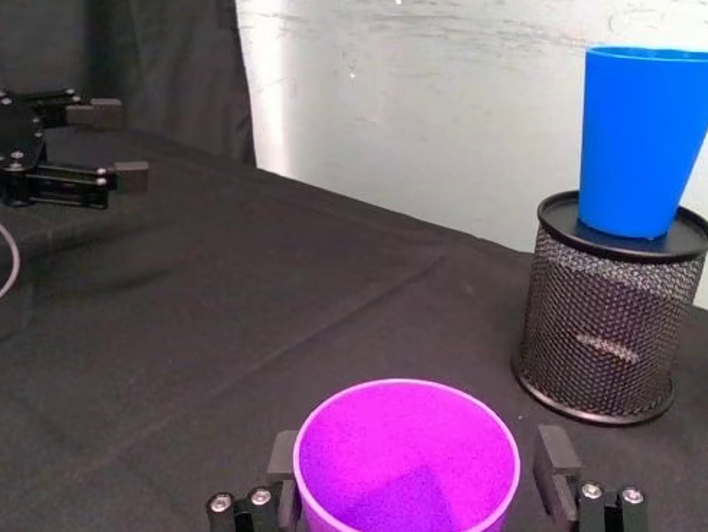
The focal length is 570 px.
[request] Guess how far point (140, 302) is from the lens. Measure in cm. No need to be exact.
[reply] 39 cm
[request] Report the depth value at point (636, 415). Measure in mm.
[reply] 284 mm
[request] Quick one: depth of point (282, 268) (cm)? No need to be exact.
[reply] 44 cm
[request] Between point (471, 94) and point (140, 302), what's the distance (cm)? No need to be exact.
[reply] 57 cm
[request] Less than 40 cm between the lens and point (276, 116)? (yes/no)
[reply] No
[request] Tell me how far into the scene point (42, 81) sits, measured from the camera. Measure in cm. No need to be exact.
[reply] 77 cm
